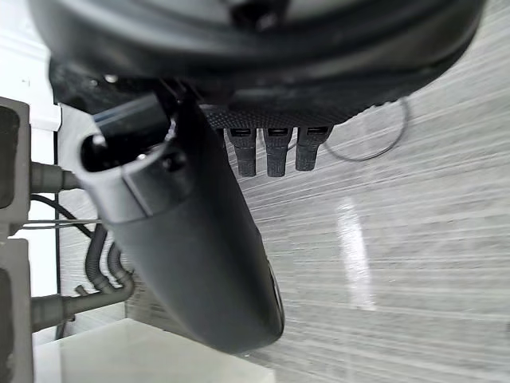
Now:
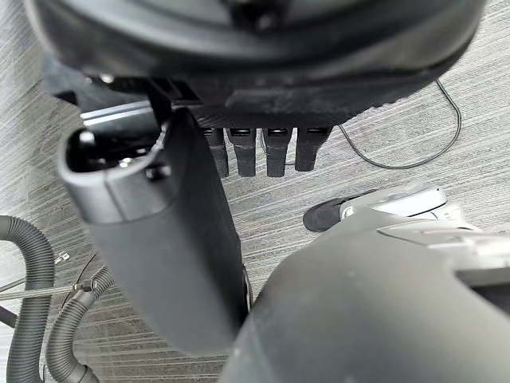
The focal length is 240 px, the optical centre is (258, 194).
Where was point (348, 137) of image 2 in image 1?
hidden
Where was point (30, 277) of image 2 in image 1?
hidden
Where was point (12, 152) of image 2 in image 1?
hidden
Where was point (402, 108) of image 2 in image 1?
hidden
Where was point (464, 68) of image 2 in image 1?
hidden
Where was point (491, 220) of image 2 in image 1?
[427, 211]
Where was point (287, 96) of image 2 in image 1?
on the gripper
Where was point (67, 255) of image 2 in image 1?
hidden
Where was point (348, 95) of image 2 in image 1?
on the gripper
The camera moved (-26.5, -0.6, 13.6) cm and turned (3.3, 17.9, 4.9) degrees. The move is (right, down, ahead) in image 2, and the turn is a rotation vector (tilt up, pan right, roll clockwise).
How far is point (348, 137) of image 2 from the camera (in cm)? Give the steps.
Same point in image 1: hidden, so can't triangulate
Depth ≈ 56.0 cm
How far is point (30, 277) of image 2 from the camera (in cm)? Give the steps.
Same point in image 1: hidden, so can't triangulate
Depth ≈ 58.4 cm
